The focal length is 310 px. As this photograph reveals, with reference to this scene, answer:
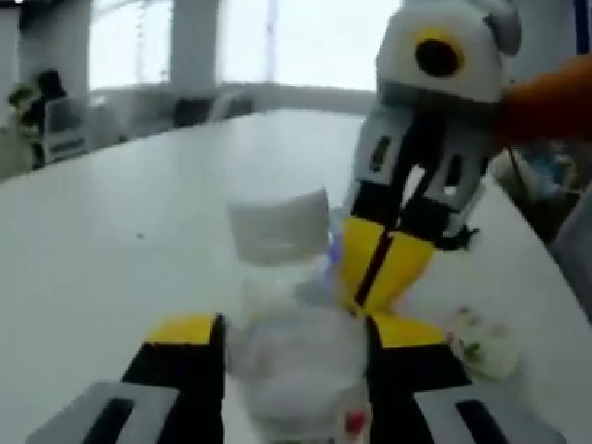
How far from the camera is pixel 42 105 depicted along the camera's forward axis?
173.5cm

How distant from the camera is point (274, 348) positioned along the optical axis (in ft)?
0.297

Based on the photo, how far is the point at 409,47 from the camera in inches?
5.12

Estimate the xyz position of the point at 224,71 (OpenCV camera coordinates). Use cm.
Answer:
(-71.6, -147.2, 272.9)

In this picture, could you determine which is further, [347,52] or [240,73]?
[240,73]

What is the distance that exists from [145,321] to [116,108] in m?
2.669

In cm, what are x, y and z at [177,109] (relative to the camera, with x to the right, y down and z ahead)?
(-106.3, -98.6, 247.8)

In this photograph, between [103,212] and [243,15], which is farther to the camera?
[243,15]

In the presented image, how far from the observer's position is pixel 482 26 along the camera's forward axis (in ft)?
0.362

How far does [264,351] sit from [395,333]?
4.4 cm

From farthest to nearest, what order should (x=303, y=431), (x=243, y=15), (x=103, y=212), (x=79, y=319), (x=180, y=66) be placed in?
(x=180, y=66) → (x=243, y=15) → (x=103, y=212) → (x=79, y=319) → (x=303, y=431)

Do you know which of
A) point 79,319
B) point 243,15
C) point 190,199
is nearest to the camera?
point 79,319

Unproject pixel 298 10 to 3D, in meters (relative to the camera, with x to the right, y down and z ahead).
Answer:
(0.024, -1.866, 2.276)

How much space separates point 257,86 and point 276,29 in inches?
22.67

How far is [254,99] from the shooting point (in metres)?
2.747

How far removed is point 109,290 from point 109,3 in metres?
4.532

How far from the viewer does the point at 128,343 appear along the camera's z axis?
0.755ft

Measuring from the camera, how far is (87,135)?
219.2 centimetres

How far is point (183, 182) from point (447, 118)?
56.0 cm

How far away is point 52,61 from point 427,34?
6.001 meters

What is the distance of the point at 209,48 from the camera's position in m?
2.672

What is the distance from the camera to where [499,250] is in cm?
40.5

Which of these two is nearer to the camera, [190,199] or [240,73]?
[190,199]
